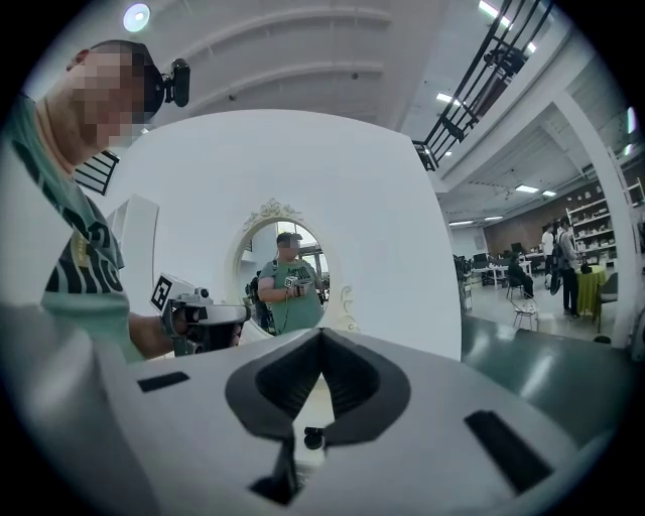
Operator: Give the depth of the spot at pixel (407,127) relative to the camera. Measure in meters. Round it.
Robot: Roughly 3.26 meters.
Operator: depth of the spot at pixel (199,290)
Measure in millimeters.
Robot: It's about 235 millimeters away.
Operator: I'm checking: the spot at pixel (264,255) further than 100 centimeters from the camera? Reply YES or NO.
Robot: NO
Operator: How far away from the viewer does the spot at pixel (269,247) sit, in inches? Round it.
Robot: Roughly 28 inches.
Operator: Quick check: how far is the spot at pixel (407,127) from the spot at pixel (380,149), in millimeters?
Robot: It comes to 4500 millimeters.
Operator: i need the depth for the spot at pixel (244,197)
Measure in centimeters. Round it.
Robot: The camera is 70 centimeters from the spot at pixel (244,197).
